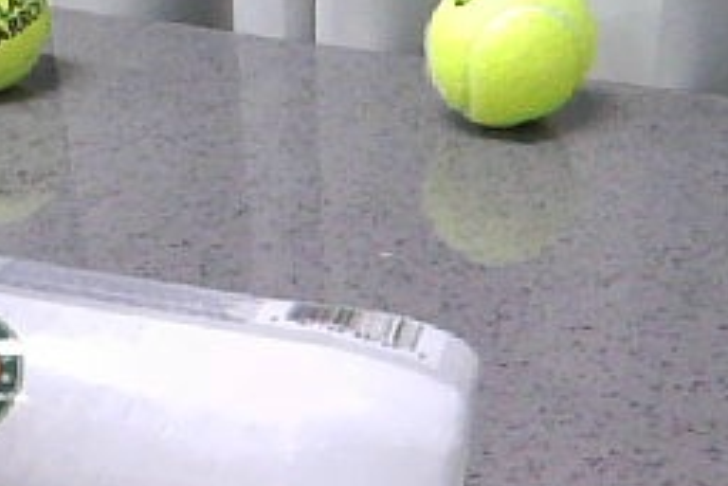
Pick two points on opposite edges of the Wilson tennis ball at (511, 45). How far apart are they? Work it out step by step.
Real size ~ 6.9 cm
Edges: (439, 0), (579, 87)
Size in the image = sqrt((579 - 439)**2 + (87 - 0)**2) = 165 px
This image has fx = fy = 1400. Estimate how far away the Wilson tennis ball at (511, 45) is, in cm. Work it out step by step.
Depth = focal length * real size / size in the image = 1400 * 6.9 / 165 = 58.5 cm
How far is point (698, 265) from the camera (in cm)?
49.6
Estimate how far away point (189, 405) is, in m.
0.30
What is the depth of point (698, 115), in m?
0.61
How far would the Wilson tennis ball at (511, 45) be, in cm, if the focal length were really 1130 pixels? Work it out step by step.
Depth = focal length * real size / size in the image = 1130 * 6.9 / 165 = 47.3 cm
